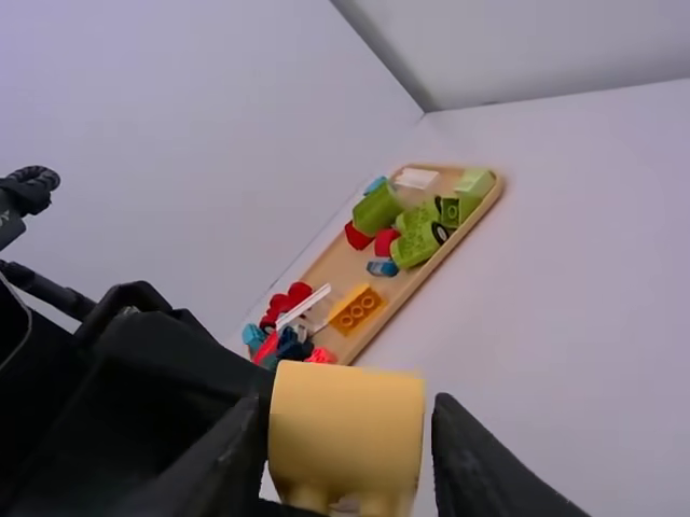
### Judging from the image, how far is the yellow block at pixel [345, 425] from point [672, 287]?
0.256 m

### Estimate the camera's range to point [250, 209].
0.741 m

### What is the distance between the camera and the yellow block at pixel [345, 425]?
0.084 m

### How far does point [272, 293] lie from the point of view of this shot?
0.762 m

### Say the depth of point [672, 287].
0.250 m

